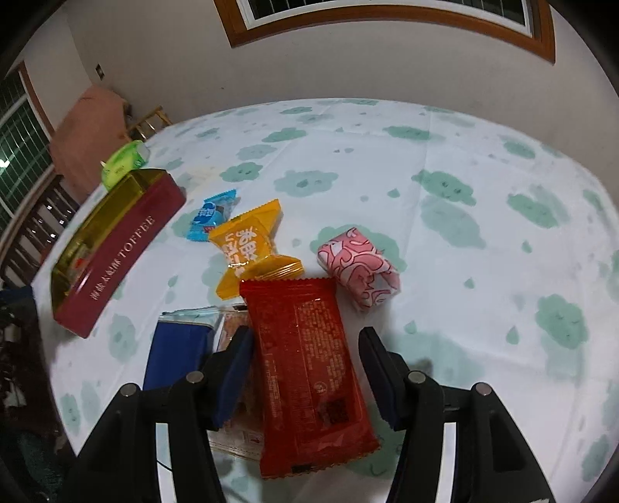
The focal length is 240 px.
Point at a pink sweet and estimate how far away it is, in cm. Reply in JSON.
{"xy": [349, 257], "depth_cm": 14.1}
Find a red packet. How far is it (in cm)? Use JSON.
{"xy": [317, 423], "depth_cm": 8.9}
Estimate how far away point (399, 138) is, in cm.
25.4
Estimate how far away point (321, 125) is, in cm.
31.2
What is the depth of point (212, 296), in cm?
17.9
